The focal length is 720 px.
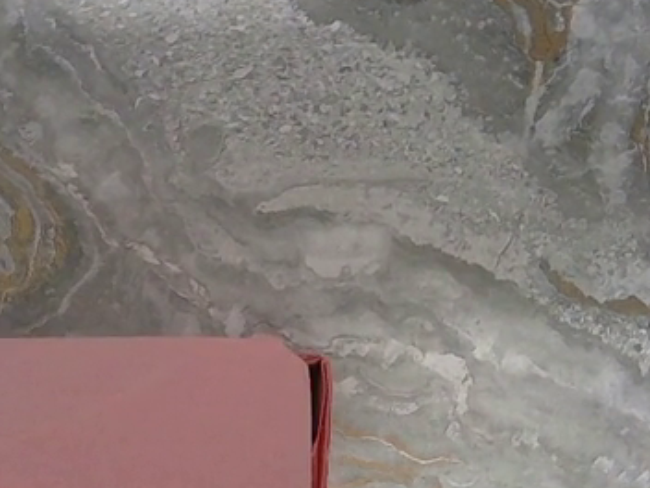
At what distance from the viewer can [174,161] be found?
0.21m

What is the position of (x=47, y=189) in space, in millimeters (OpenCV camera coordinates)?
(-80, -16, 204)

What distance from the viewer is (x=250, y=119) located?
0.684ft

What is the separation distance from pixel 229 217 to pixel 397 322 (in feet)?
0.18

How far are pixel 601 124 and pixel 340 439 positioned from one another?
115mm

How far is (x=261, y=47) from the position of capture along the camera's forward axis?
0.21m

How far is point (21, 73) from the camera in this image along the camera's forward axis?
208mm

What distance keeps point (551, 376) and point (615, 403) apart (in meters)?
0.02

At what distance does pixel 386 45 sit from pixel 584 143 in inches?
2.46

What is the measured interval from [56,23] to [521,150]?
0.14m

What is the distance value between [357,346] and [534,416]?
5.3cm

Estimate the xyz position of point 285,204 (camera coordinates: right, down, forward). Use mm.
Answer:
(-11, -11, 206)

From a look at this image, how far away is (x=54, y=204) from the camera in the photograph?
0.669ft

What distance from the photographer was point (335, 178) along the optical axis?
20.7cm

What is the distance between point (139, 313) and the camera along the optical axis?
201 mm

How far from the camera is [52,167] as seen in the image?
0.20 meters

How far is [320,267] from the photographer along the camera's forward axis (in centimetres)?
20.4

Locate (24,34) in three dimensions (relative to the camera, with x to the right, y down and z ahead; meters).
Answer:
(-0.087, -0.061, 0.210)
